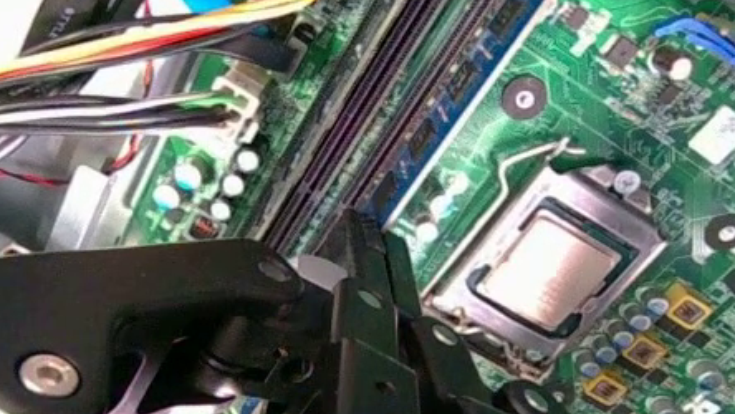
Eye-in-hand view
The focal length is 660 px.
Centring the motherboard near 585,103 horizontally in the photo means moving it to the left.
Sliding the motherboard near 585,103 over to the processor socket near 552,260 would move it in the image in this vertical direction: down.
